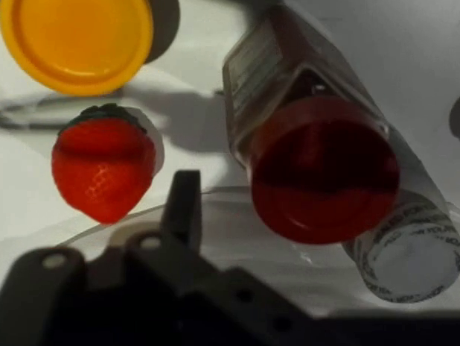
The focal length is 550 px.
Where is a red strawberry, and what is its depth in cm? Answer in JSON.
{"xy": [103, 150], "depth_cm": 23.0}
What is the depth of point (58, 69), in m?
0.20
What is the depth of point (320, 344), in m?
0.08
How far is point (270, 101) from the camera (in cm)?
16.4
